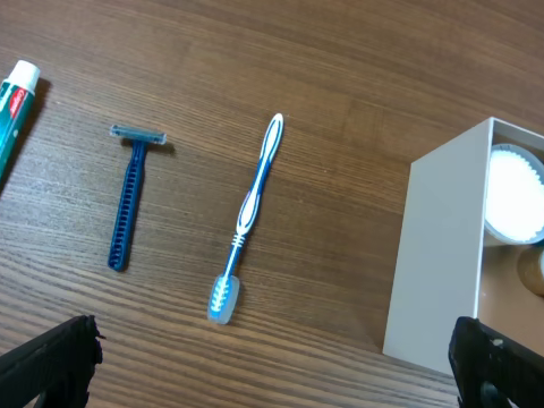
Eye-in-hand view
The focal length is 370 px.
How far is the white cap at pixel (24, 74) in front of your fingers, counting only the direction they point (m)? The white cap at pixel (24, 74): 0.225 metres.
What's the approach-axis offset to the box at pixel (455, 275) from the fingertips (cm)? The box at pixel (455, 275): 13.4 centimetres.
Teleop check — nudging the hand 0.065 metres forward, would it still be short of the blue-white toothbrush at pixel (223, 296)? Yes
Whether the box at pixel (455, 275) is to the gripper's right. Yes
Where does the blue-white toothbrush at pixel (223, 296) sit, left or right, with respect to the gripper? From what I can see, left.
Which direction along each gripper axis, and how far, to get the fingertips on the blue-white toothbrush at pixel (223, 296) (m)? It's 0.038 metres left, 0.109 metres down and 0.146 metres forward in the gripper's frame.
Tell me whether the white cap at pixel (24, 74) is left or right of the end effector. The white cap at pixel (24, 74)? left.
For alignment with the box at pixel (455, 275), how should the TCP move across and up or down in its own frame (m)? To line the gripper up with the box at pixel (455, 275) in its own frame, it should move 0.123 metres right and 0.082 metres down.
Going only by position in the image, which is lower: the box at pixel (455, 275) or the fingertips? In the image, the fingertips appear lower than the box at pixel (455, 275).
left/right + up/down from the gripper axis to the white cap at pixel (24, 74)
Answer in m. To line the gripper up with the white cap at pixel (24, 74) in its own frame, it should move 0.193 metres left and 0.039 metres up.
